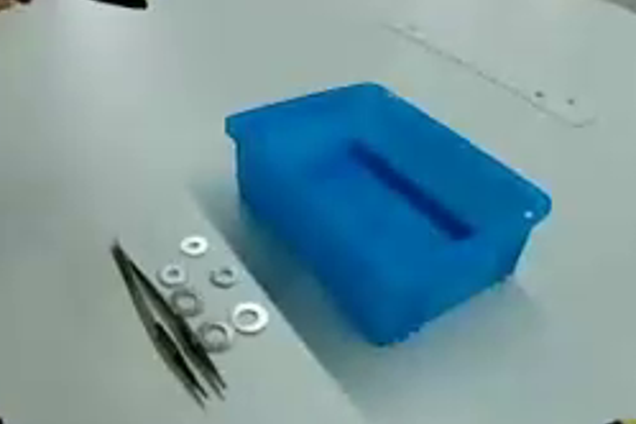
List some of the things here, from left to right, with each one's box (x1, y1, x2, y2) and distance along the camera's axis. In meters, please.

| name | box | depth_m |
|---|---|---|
| metal tweezers | [110, 240, 227, 406] | 0.257 |
| blue plastic bin | [225, 84, 552, 345] | 0.338 |
| metal washer | [230, 301, 271, 335] | 0.270 |

